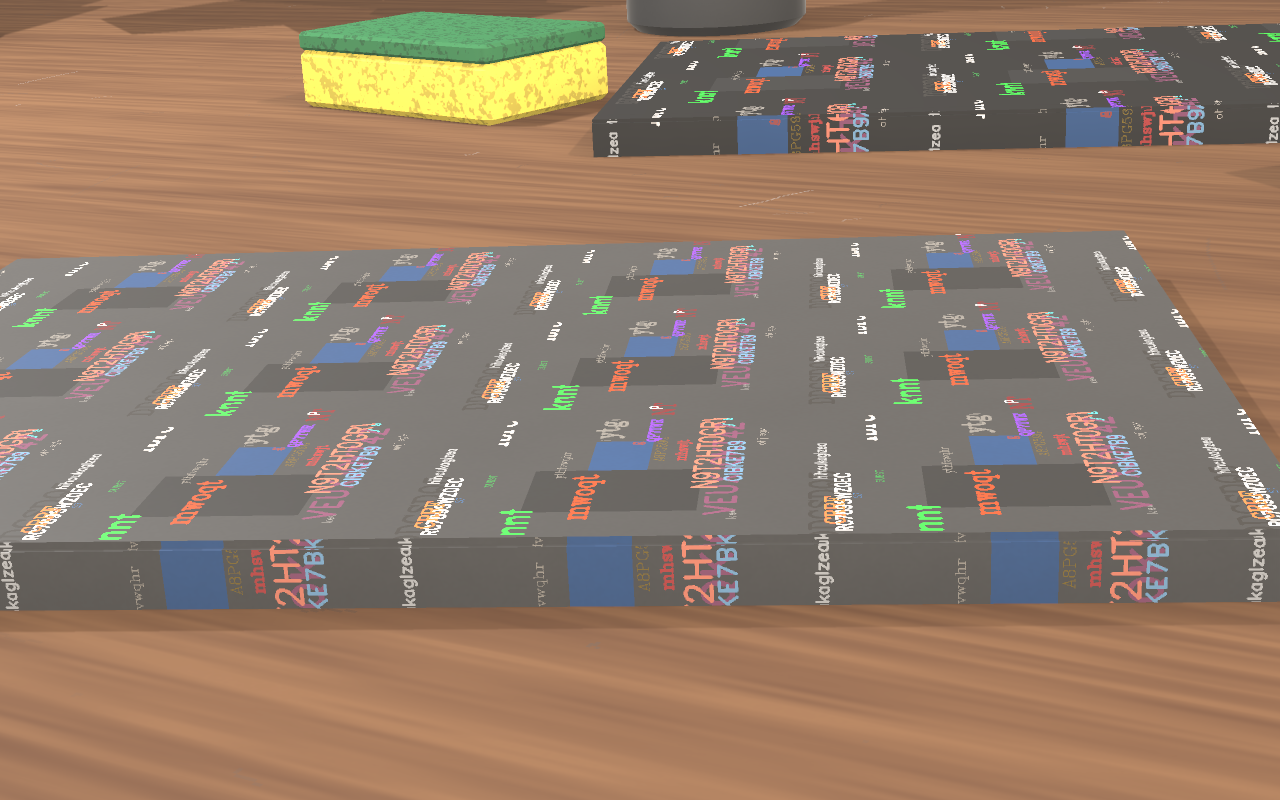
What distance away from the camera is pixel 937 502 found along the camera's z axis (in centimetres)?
25.2

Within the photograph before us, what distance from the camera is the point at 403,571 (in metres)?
0.249

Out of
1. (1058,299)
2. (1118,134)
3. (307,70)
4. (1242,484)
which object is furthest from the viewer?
(307,70)

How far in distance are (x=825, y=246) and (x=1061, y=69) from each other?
0.745ft

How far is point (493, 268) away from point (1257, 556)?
187mm

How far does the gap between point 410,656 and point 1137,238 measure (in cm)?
24.1

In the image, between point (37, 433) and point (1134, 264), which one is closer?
point (37, 433)

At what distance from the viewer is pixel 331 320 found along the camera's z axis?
1.157 ft

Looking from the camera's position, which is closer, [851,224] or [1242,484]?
[1242,484]

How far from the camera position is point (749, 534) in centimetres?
24.5

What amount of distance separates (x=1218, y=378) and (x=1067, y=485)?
0.054m

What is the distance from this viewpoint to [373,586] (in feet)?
0.822

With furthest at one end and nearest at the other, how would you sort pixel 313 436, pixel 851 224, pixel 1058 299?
pixel 851 224, pixel 1058 299, pixel 313 436

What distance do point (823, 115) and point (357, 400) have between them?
0.256m

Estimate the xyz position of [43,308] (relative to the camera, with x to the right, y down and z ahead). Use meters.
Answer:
(-0.117, -0.018, 0.371)

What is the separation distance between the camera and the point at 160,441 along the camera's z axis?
291 mm

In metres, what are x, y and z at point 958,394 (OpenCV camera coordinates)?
(0.050, -0.001, 0.294)

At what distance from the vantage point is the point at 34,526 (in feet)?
0.851

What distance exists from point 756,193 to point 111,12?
1.930 ft

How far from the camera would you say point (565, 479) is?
10.51 inches

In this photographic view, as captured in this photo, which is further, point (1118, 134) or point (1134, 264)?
point (1118, 134)

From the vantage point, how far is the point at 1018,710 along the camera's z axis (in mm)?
216

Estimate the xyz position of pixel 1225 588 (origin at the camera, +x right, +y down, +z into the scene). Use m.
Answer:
(0.074, 0.024, 0.240)
